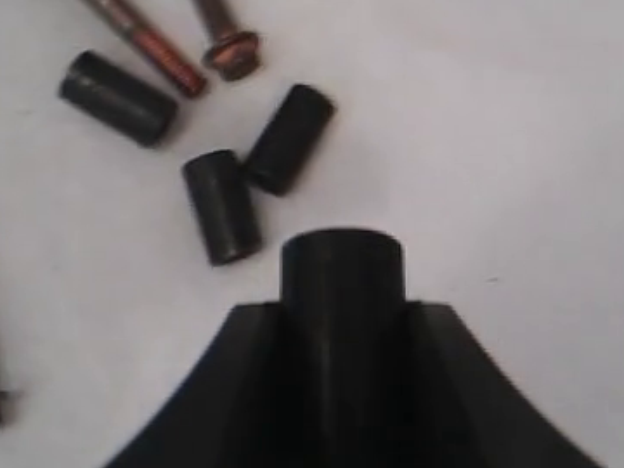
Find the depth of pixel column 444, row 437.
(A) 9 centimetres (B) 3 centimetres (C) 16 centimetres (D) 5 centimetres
A
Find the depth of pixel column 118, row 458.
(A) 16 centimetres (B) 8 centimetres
B
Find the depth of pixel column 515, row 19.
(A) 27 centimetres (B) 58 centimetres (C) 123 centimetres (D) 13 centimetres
A
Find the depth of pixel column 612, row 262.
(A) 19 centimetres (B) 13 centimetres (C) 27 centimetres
C
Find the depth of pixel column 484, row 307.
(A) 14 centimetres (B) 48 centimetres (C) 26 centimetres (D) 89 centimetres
C
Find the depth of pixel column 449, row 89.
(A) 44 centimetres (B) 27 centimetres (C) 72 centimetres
B
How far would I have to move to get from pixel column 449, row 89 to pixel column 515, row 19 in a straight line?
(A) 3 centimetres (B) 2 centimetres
A
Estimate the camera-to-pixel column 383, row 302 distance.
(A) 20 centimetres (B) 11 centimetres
B
